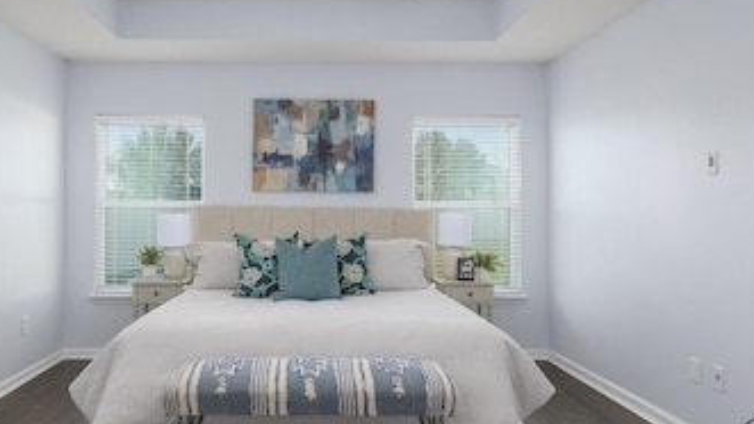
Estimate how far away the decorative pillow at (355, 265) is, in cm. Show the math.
Opposite edges: (350, 237), (357, 295)
Physical size ≈ 38.1 cm
Apparent size = √((357 - 350)² + (295 - 237)²) = 58 px
Focal length ≈ 650 px
Distance from the camera = focal length × physical size / apparent size = 650 × 38.1 / 58 = 427.0 cm
